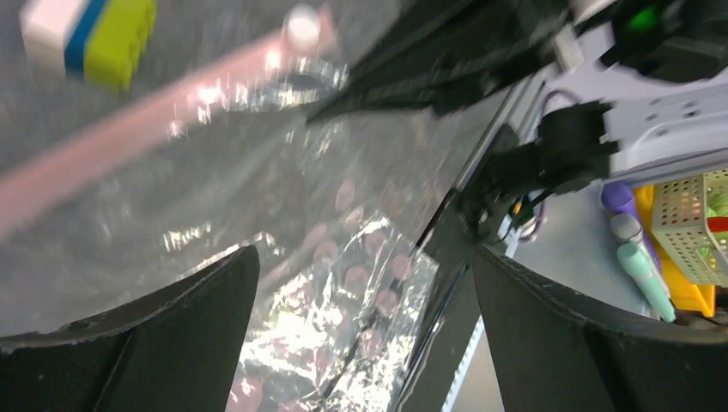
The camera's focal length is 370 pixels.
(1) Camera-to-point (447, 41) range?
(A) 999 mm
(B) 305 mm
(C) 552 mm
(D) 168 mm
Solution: (D)
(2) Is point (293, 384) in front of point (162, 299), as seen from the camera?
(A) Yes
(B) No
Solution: (B)
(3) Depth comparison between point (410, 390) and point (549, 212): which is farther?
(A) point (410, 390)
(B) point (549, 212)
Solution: (B)
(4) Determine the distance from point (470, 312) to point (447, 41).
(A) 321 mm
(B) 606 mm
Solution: (A)
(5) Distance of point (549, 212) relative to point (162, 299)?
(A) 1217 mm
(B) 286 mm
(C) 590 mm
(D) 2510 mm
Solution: (C)
